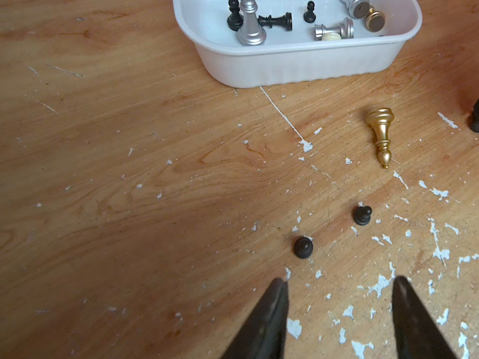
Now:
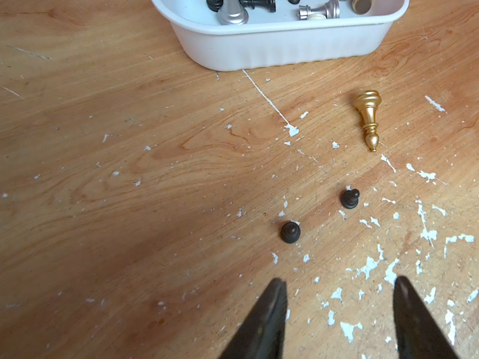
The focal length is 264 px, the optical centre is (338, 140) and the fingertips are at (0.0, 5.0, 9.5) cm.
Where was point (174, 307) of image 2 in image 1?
[190, 319]
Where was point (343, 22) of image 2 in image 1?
[357, 42]
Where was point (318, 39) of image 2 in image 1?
[333, 58]
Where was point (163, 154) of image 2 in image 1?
[183, 167]
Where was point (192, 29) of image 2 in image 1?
[213, 50]
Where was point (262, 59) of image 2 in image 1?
[278, 77]
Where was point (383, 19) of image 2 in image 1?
[395, 38]
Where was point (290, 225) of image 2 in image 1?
[303, 241]
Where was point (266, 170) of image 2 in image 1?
[280, 185]
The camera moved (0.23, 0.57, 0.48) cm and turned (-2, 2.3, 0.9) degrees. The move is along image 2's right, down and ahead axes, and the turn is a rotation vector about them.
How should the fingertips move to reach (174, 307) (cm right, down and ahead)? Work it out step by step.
Same point in image 1: (190, 319)
Lens distortion: small
Corrected for the turn = (190, 319) rotated by (2, -2.3, -0.9) degrees = (182, 312)
Parallax in x = 182 - 174 = 8 px, too small to triangulate
Depth by eye ≈ 17.8 cm
Right of the camera ≈ -11.1 cm
Down from the camera ≈ 10.6 cm
Offset = (right, down, depth) - fingertips = (-11.1, 10.6, 17.8) - (0.0, 5.0, 9.5) = (-11.1, 5.6, 8.3) cm
Between the fingers? no
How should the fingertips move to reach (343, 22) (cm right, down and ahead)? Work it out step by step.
Same point in image 1: (357, 42)
Lens distortion: small
Corrected for the turn = (357, 42) rotated by (2, -2.3, -0.9) degrees = (345, 31)
Parallax in y = 31 - 22 = 9 px, too small to triangulate
Depth by eye ≈ 24.4 cm
Right of the camera ≈ 0.5 cm
Down from the camera ≈ -10.2 cm
Offset = (right, down, depth) - fingertips = (0.5, -10.2, 24.4) - (0.0, 5.0, 9.5) = (0.5, -15.2, 14.9) cm
Between the fingers? no
